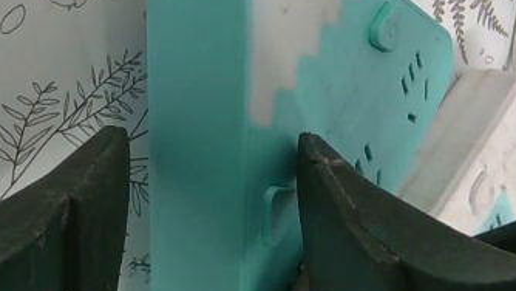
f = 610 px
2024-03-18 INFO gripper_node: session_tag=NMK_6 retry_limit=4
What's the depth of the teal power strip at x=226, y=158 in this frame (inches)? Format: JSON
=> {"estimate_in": 5.3}
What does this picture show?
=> A close-up of a teal object with small dark slots, seen between two black gripper fingers above a light surface with a leafy pattern.
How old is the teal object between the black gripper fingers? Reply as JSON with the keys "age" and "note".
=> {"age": null, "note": "The photo does not show how old the object is, so I can't tell."}
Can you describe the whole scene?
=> A chunky teal object with small dark slots and a pale patch on top fills the middle of the view, with a black gripper finger on either side of it. Underneath is a light surface printed with dark outlines of leafy sprigs. Something whitish lies along the right edge.
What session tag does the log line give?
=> The session tag is NMK_6.
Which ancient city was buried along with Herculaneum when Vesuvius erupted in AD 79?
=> Pompeii
